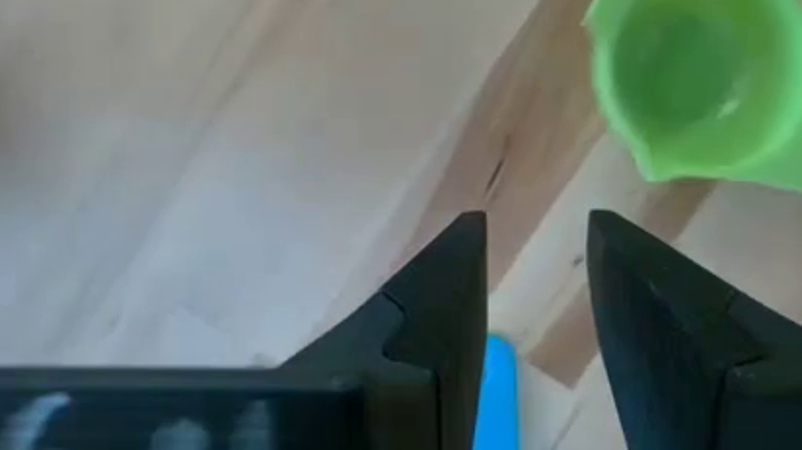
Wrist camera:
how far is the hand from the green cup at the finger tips About 12.8 cm.
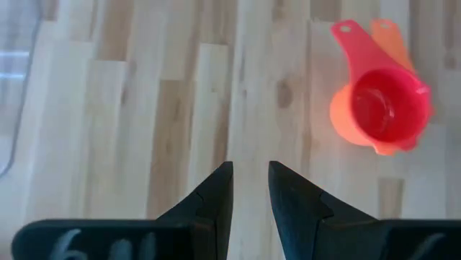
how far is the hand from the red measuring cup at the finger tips About 23.9 cm.
